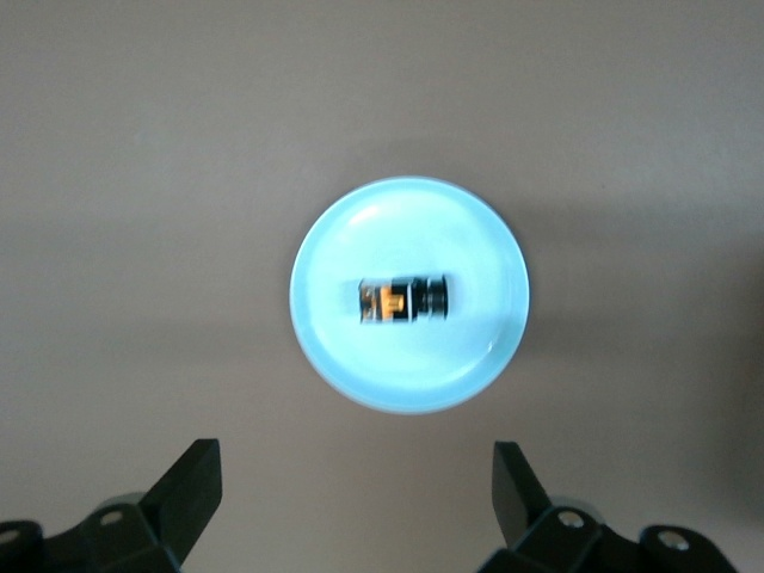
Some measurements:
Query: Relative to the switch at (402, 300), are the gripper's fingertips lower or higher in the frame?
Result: lower
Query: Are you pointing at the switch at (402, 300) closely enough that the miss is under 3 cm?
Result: nope
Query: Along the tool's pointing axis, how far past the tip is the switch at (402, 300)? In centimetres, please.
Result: 18.0 cm
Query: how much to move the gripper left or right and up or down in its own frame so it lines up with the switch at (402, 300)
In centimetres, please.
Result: right: 2.2 cm; up: 4.0 cm
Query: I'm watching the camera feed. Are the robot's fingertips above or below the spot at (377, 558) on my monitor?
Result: above
